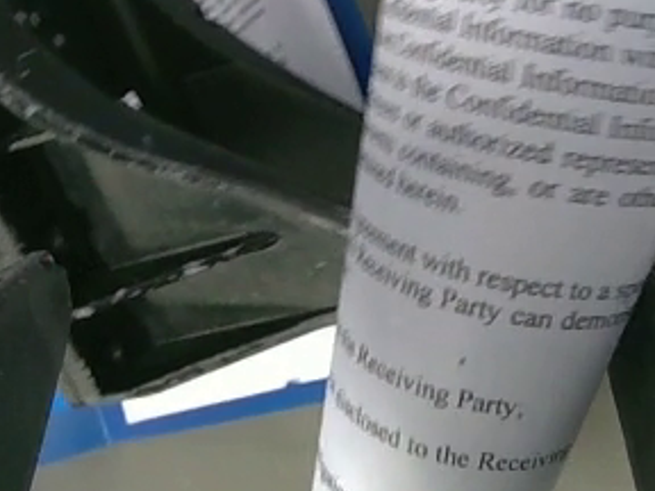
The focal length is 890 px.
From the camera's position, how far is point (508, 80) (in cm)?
9.8

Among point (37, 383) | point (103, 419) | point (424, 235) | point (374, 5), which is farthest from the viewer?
point (103, 419)

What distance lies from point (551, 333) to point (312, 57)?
0.522 ft

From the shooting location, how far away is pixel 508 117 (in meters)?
0.100

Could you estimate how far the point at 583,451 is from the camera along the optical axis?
223 mm

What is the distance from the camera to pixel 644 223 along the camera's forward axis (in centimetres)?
10.8

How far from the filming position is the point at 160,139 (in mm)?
184

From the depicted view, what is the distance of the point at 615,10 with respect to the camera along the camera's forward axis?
0.092 m

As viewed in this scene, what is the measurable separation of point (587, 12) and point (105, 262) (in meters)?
0.136

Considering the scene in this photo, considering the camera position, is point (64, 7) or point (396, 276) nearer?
point (396, 276)

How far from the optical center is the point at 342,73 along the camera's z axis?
248 millimetres

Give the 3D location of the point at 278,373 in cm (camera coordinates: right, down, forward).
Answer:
(-1.6, 4.3, 30.8)

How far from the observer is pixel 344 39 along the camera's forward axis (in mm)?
244

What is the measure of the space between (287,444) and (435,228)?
22.4 cm

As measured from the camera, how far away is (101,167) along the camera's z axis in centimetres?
18.9

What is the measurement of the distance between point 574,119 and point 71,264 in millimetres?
132

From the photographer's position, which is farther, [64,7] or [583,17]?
[64,7]

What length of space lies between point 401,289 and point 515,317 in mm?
15

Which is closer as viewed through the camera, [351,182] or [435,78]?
[435,78]

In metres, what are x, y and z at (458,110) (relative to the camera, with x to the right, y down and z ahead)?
(0.015, -0.016, 0.103)

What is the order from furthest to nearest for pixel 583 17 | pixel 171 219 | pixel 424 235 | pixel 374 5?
pixel 374 5, pixel 171 219, pixel 424 235, pixel 583 17

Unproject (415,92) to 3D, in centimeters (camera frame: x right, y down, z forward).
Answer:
(1.1, -1.9, 10.6)

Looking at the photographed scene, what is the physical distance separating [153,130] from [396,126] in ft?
0.287
